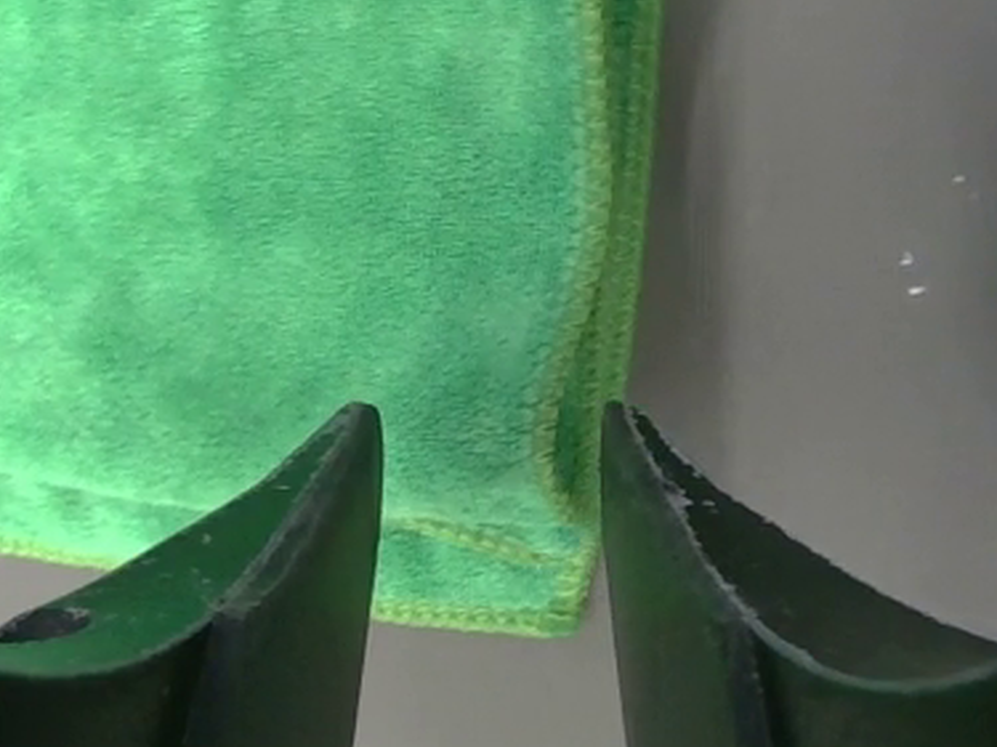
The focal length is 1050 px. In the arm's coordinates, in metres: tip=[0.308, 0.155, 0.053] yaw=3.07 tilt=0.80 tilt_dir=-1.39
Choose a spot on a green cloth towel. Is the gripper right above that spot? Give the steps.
Green cloth towel: at (158, 49)
Going straight down, the gripper lands at: (522, 398)
Gap right in the picture ~ -0.069 m
Gap up in the picture ~ 0.058 m
Picture right, in the arm's axes = (cos(yaw), sin(yaw)) = (cos(3.07), sin(3.07)) = (-0.997, 0.072)
Picture up, in the arm's axes = (-sin(yaw), cos(yaw)) = (-0.072, -0.997)
Move = gap right * picture right + gap up * picture up = -0.069 * (-0.997, 0.072) + 0.058 * (-0.072, -0.997) = (0.065, -0.063) m
Goal = tip + move = (0.308, 0.155) + (0.065, -0.063) = (0.373, 0.092) m
Length of the move = sqrt(0.065**2 + (-0.063)**2) = 0.091 m
Lined up (within 0.02 m)? 0.091 >= 0.02, so no
